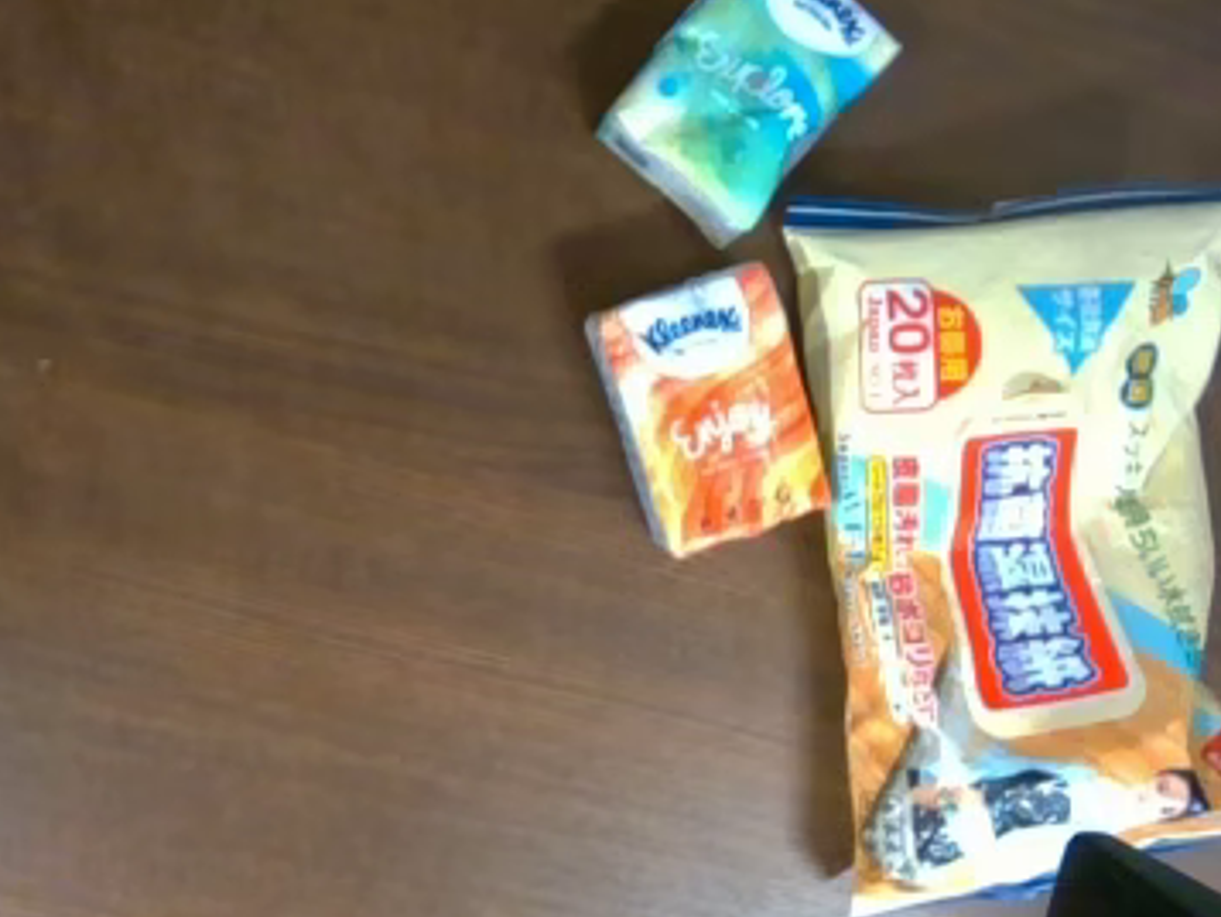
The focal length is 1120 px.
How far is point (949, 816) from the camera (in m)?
0.324
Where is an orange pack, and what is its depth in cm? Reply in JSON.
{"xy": [696, 357], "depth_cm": 31.1}
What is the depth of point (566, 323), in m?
0.339
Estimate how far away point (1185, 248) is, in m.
0.319
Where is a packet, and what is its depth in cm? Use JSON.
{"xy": [1014, 326], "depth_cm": 31.9}
